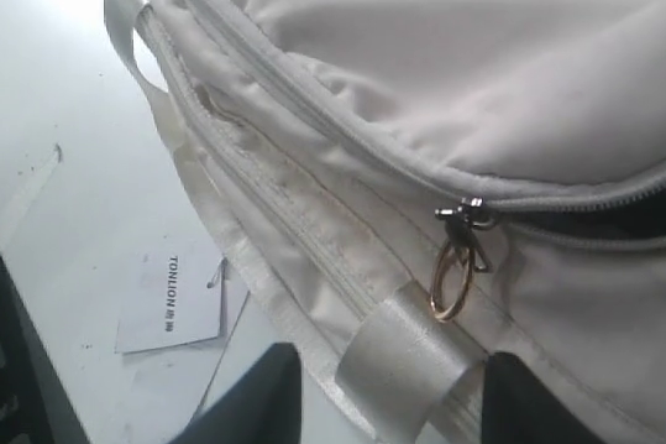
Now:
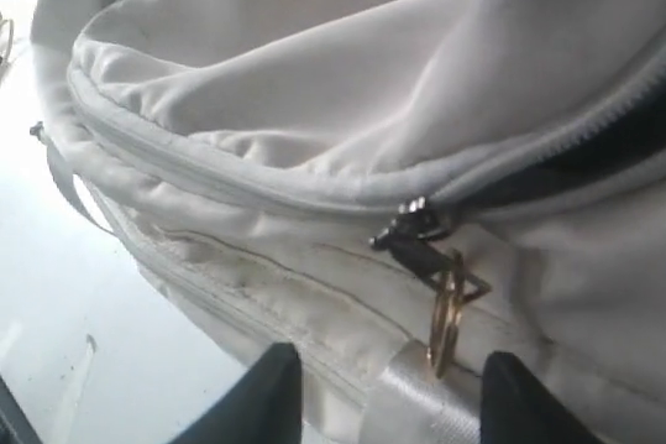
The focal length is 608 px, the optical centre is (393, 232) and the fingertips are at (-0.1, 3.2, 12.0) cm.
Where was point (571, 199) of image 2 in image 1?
[571, 242]
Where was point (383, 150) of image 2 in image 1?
[461, 150]
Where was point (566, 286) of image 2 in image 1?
[540, 288]
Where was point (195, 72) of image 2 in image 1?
out of view
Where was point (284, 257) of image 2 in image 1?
[323, 176]
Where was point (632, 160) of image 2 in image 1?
[617, 235]
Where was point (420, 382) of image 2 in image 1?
[414, 311]
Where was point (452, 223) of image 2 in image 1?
[494, 223]
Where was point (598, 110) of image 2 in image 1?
[614, 195]
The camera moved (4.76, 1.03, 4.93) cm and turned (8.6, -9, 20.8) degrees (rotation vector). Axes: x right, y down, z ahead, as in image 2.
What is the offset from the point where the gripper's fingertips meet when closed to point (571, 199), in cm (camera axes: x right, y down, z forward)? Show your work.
In image 1: (571, 242)
Lens distortion: small
With the camera's turn undone = (571, 242) rotated by (-8.6, 9, -20.8) degrees = (688, 249)
Shift in x = 688 - 571 = 117 px
Pixels from centre = 688 - 393 = 295 px
Depth = (focal length * move right - pixels from centre * move ahead) / shift = (608 * 4.76 - 295 * 4.93) / 117 = (2894.08 - 1454.35) / 117 = 1439.73 / 117 = 12.3 cm
Right of the camera = (x - centre x) * depth / focal length = (571 - 393) * 12.3 / 608 = 3.6 cm
Down from the camera = (y - centre y) * depth / focal length = (199 - 232) * 12.3 / 608 = -0.7 cm
From the fingertips = (right, down, depth) - fingertips = (3.6, -0.7, 12.3) - (-0.1, 3.2, 12.0) = (3.7, -3.9, 0.3) cm
Would the fingertips close on that exact spot? no
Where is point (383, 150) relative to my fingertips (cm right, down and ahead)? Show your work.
In image 1: (461, 150)
Lens distortion: small
With the camera's turn undone = (461, 150) rotated by (-8.6, 9, -20.8) degrees = (539, 203)
Shift in x = 539 - 383 = 156 px
Pixels from centre = 539 - 393 = 146 px
Depth = (focal length * move right - pixels from centre * move ahead) / shift = (608 * 4.76 - 146 * 4.93) / 156 = (2894.08 - 719.78) / 156 = 2174.3 / 156 = 13.9 cm
Right of the camera = (x - centre x) * depth / focal length = (383 - 393) * 13.9 / 608 = -0.2 cm
Down from the camera = (y - centre y) * depth / focal length = (150 - 232) * 13.9 / 608 = -1.9 cm
From the fingertips = (right, down, depth) - fingertips = (-0.2, -1.9, 13.9) - (-0.1, 3.2, 12.0) = (-0.1, -5.1, 1.9) cm
Would the fingertips close on that exact spot? no
